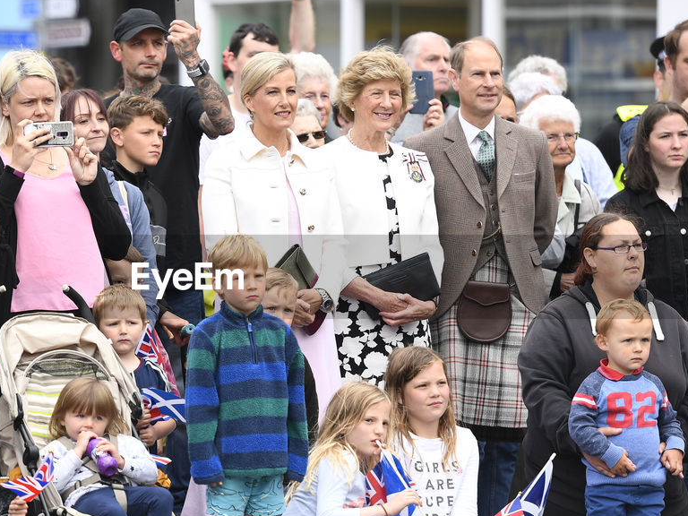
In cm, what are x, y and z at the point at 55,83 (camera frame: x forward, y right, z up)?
(1645, -139, 84)

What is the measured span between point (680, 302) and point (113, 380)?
3839mm

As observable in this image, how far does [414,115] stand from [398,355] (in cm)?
517

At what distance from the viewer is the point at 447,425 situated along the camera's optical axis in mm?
15563

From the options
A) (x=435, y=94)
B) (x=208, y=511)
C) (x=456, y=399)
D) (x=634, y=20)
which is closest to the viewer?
(x=208, y=511)

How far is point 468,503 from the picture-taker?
599 inches

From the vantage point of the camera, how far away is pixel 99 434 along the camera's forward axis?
575 inches

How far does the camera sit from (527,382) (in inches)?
628

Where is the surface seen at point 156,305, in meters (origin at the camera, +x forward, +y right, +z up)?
(17.05, -0.94, -0.24)

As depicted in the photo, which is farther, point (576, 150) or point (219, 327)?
point (576, 150)

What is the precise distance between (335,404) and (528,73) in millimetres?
7277

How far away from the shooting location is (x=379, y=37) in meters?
38.6

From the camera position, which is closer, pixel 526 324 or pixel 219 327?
pixel 219 327

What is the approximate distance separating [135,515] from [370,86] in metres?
3.48

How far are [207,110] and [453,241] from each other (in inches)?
66.5

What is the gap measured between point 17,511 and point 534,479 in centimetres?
268

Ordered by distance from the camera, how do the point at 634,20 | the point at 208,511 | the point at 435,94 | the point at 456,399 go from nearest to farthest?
1. the point at 208,511
2. the point at 456,399
3. the point at 435,94
4. the point at 634,20

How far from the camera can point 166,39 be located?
1921 centimetres

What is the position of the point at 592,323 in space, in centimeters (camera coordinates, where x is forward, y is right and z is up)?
(1599, 117, -31)

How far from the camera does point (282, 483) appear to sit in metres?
14.7

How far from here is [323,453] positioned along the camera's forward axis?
1499 cm

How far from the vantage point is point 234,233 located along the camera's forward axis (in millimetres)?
16228

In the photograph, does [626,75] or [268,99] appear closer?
[268,99]
